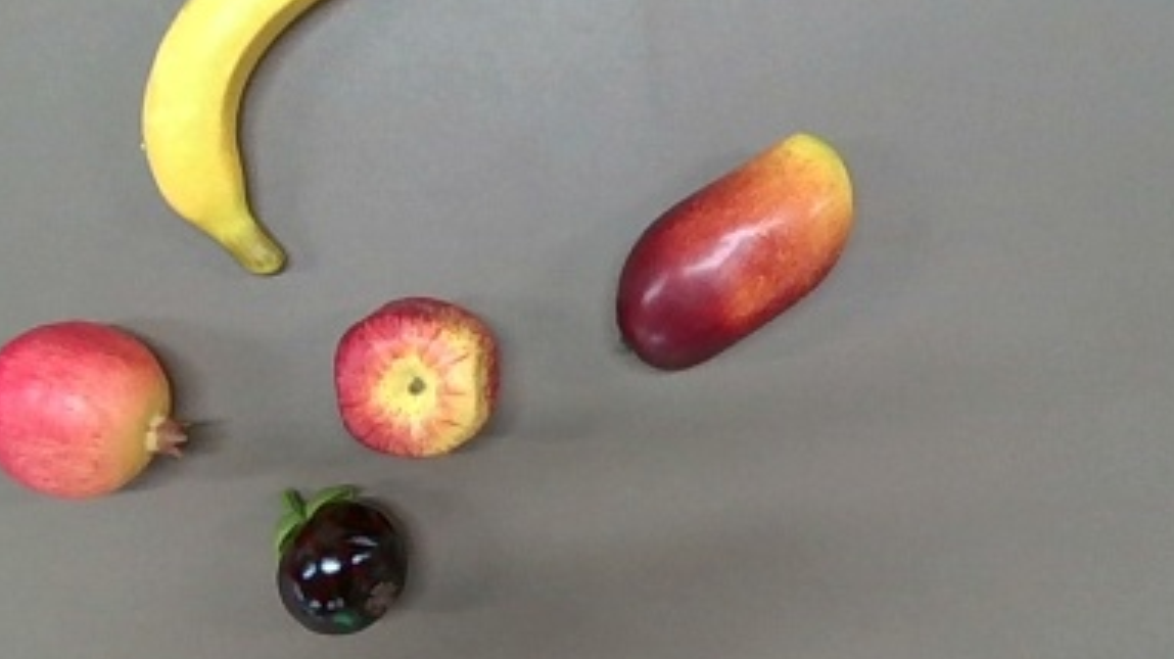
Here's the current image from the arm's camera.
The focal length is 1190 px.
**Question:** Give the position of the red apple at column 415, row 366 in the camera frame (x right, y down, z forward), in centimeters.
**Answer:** -7.1, -0.5, 49.4

